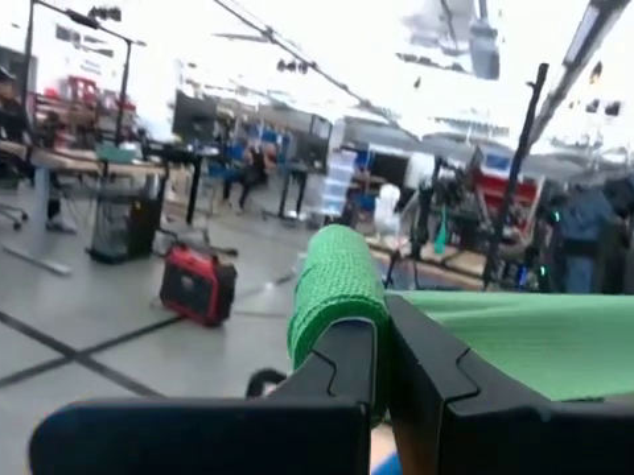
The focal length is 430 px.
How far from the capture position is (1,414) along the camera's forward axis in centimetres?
169.1

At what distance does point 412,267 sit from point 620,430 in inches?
85.16

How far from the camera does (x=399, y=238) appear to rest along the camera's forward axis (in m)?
2.476

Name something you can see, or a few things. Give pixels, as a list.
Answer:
- strip (567,345)

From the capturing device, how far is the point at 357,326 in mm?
84

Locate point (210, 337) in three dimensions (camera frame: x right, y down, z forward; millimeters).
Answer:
(-660, 620, 2676)

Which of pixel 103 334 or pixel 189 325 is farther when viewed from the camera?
pixel 189 325

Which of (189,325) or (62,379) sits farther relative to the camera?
(189,325)

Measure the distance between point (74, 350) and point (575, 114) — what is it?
16.381 feet

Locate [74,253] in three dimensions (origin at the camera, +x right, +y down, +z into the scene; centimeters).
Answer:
(-196.5, 13.4, 351.6)

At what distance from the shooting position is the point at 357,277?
0.101 m

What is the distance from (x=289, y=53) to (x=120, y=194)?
263.5 centimetres

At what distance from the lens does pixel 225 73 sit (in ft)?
16.210

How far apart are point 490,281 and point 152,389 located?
5.565 feet

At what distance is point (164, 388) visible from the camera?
207.7cm

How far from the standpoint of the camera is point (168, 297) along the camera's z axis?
2.894 metres

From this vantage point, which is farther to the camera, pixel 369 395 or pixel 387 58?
pixel 387 58

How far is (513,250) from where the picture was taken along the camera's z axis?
271.5 cm
